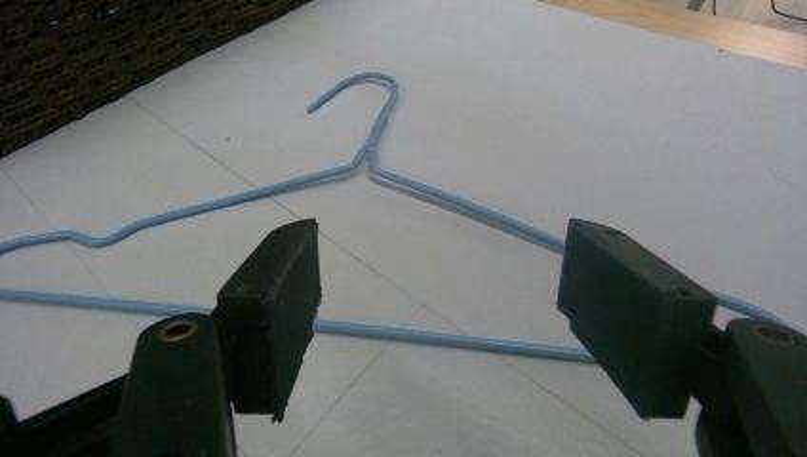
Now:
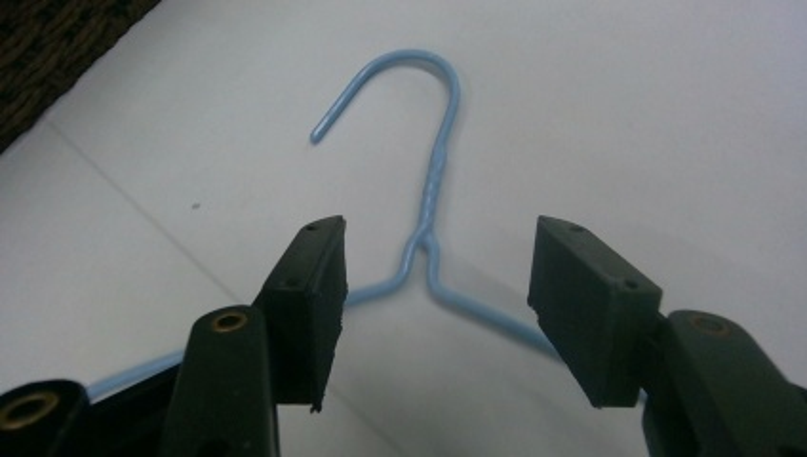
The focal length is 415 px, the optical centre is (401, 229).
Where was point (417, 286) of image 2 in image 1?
[363, 174]
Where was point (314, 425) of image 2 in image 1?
hidden
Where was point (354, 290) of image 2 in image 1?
[325, 177]
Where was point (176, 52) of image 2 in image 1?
[225, 69]
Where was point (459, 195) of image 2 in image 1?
[394, 136]
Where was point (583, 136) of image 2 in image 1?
[466, 113]
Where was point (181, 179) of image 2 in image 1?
[219, 127]
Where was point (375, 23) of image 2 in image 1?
[354, 63]
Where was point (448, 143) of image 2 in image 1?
[390, 114]
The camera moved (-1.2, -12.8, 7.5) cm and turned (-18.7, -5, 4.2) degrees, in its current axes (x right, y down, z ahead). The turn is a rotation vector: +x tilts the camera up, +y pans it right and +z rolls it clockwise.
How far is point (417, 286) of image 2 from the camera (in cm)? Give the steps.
Match in image 1: (363, 174)
Lens distortion: small
Without the rotation = (363, 174) rotated by (18.7, 5, -4.2) degrees = (388, 27)
Disparity in y = 27 - 286 = -259 px
Pixels from centre = 27 - 229 = -202 px
Depth = (focal length * move down - pixels from centre * move ahead) / disparity = (415 * (-12.8) - (-202) * 7.5) / (-259) = (-5312 - (-1515)) / (-259) = -3797 / (-259) = 14.7 cm
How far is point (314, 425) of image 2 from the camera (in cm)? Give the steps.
Match in image 1: hidden, so can't triangulate
Depth by eye ~ 13.9 cm
